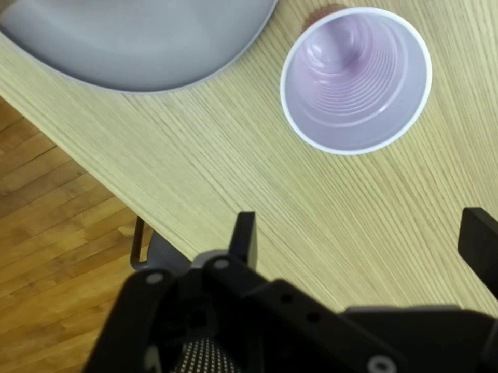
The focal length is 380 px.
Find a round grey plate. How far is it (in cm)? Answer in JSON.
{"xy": [132, 45], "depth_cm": 32.3}
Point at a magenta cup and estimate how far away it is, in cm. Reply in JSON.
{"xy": [356, 73], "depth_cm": 32.5}
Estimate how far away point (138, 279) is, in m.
0.106
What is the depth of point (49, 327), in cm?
169.0
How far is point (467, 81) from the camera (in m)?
0.353
